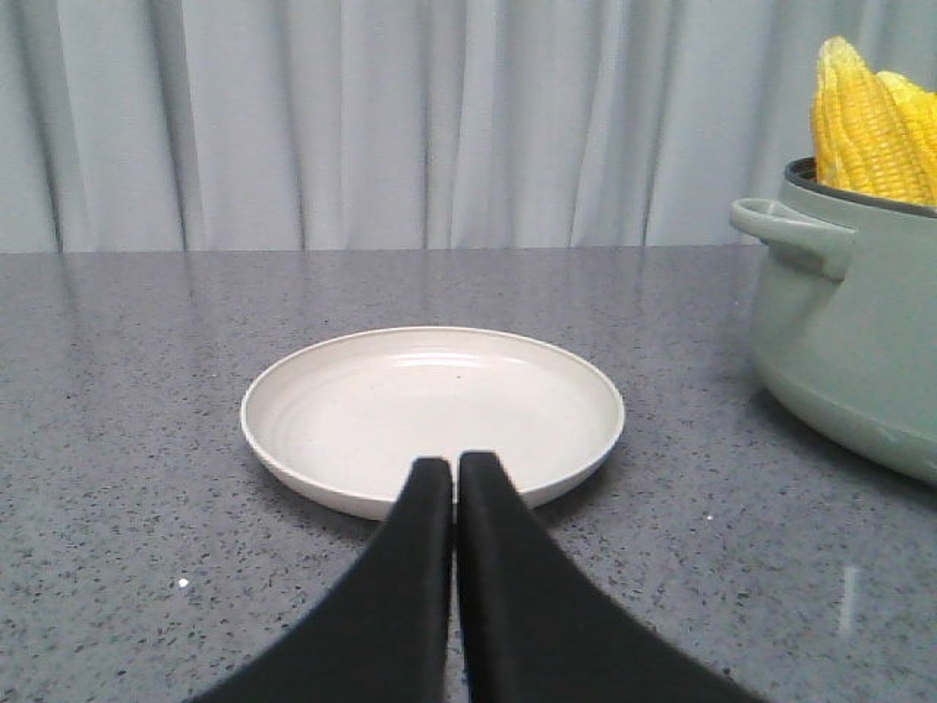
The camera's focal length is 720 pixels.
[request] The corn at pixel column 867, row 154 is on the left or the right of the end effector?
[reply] right
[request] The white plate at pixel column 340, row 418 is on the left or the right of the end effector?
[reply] left
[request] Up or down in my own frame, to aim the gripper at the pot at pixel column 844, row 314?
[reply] down
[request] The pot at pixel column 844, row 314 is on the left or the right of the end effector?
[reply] right
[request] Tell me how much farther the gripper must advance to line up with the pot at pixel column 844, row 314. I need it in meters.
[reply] 0.218 m
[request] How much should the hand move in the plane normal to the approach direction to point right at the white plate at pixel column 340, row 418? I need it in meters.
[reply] 0.057 m to the left, then 0.123 m down
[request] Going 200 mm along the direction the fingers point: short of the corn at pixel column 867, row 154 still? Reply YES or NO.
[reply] YES
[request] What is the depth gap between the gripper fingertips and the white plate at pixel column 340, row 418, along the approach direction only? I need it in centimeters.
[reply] 24.8 cm
